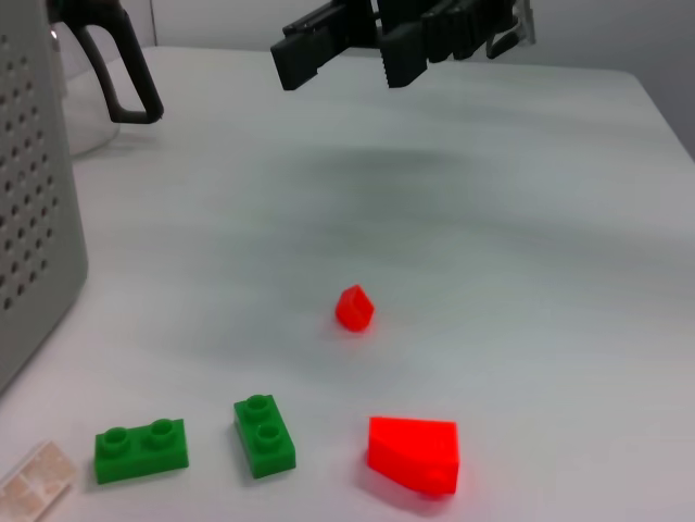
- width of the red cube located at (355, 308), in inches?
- 0.7 in
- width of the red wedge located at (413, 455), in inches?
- 0.9 in
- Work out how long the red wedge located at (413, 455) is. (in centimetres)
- 3.4 cm
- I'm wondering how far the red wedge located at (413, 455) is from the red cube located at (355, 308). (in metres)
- 0.095 m
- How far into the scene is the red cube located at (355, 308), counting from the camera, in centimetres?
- 30.9 cm
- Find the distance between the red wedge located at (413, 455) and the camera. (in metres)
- 0.226 m
